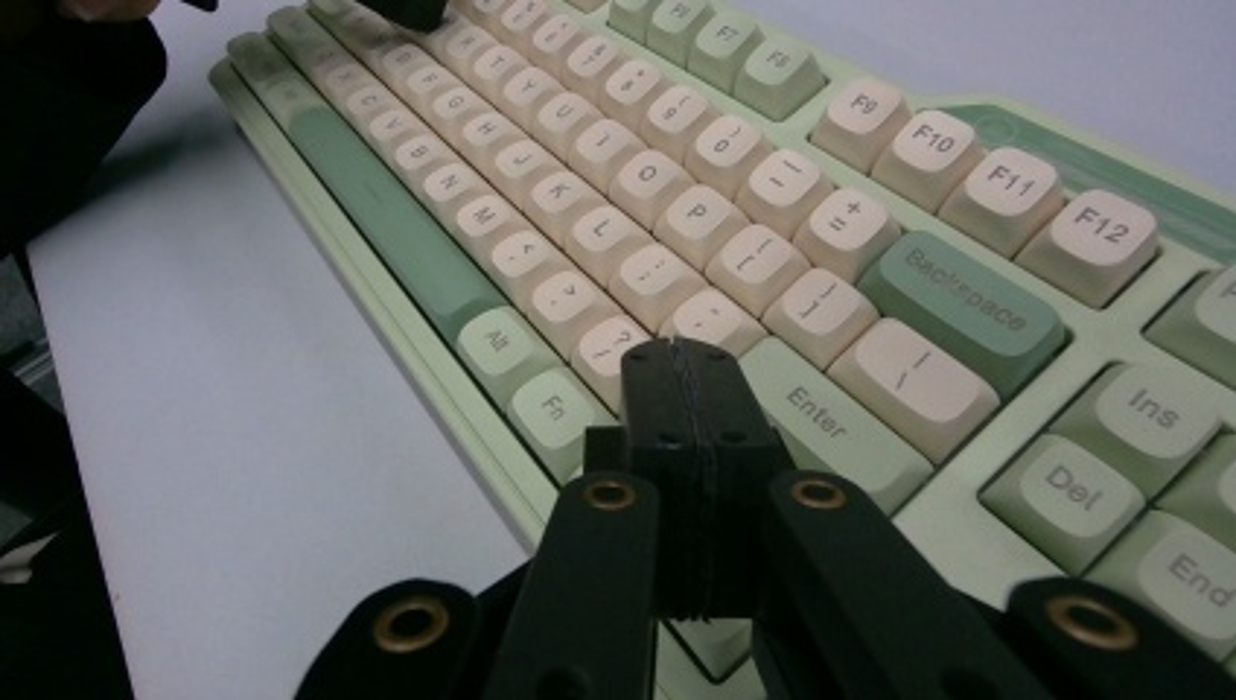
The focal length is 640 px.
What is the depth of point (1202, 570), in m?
0.095
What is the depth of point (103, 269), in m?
0.234
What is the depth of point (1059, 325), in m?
0.118
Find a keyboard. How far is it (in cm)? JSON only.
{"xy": [584, 176], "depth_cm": 17.4}
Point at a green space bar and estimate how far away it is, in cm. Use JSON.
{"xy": [447, 287], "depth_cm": 15.9}
